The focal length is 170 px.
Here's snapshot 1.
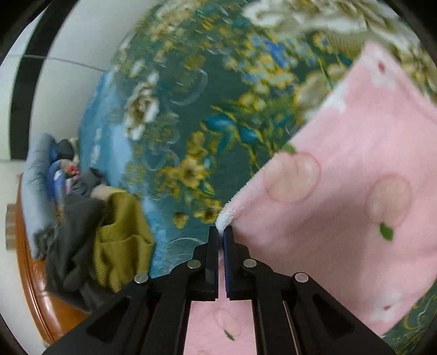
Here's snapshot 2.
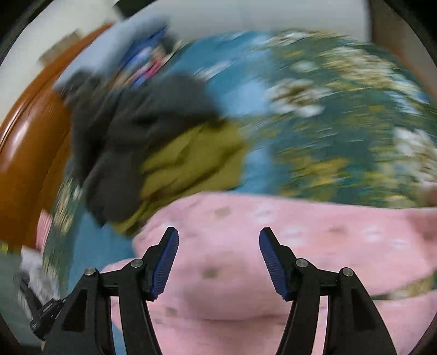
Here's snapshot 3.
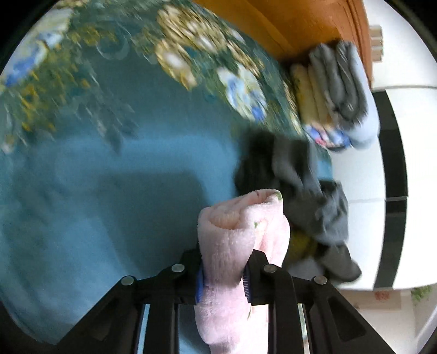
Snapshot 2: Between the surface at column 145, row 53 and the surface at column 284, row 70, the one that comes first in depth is the surface at column 284, row 70.
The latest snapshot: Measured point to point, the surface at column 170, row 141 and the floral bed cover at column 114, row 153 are 8.6 centimeters apart.
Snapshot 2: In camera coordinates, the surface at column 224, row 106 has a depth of 40.4 centimeters.
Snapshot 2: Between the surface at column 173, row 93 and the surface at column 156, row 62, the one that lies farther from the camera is the surface at column 156, row 62.
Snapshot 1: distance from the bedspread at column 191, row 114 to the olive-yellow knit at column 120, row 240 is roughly 25.3 centimeters
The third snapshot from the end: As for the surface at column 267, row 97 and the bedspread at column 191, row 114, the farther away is the bedspread at column 191, row 114.
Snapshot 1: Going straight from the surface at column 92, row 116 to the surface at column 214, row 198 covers 85.7 centimeters.
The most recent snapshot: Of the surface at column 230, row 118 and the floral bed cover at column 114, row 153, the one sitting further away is the surface at column 230, row 118.
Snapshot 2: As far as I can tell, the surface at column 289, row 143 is 29.3 centimeters from the camera.
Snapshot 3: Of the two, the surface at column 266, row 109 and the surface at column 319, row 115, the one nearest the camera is the surface at column 266, row 109.
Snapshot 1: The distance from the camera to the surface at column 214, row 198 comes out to 19.6 centimeters.
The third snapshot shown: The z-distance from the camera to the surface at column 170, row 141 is 23.3 centimeters.
